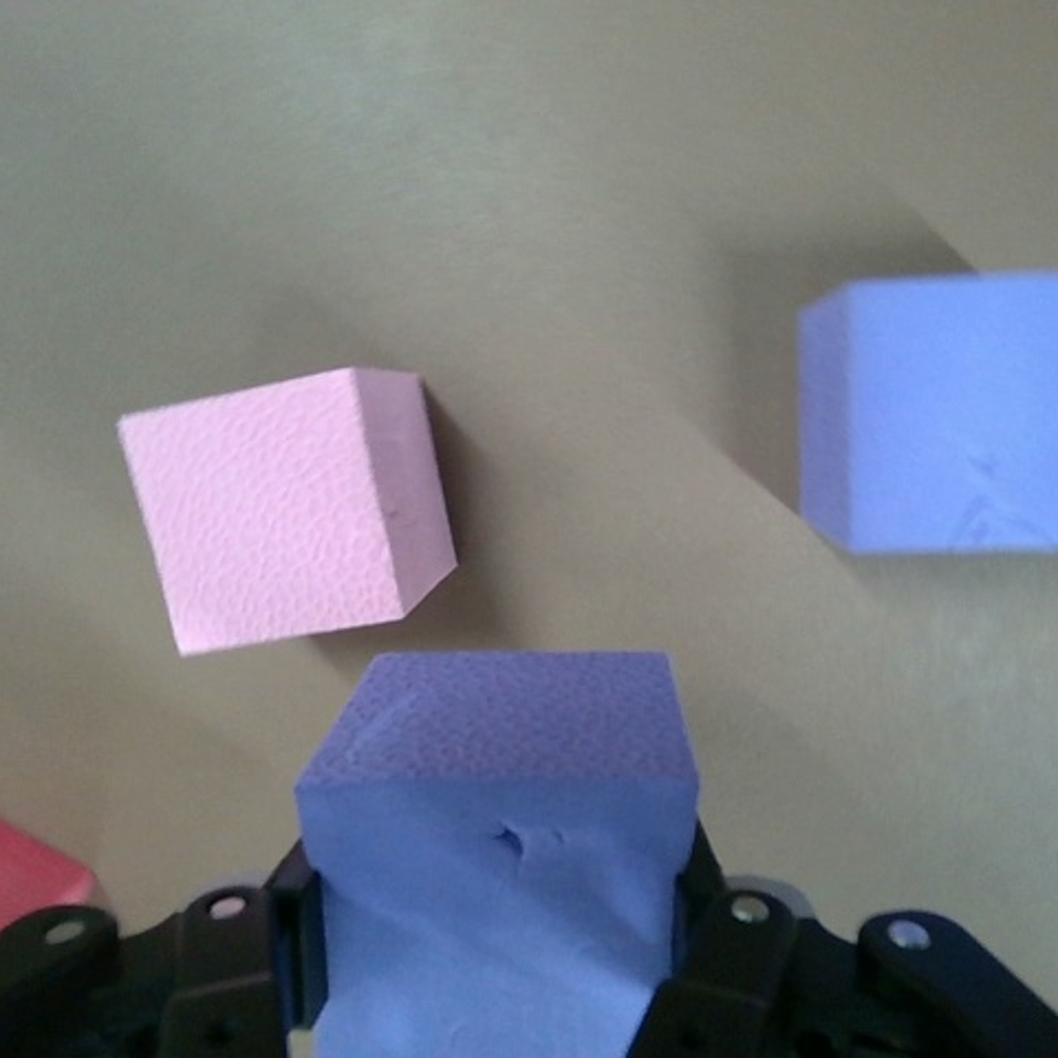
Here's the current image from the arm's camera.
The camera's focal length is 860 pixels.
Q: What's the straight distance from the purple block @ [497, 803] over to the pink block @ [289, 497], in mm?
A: about 109 mm
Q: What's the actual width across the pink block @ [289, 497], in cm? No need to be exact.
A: about 8 cm
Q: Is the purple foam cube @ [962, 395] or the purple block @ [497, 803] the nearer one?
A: the purple block
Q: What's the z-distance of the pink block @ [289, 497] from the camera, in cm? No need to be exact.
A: about 20 cm
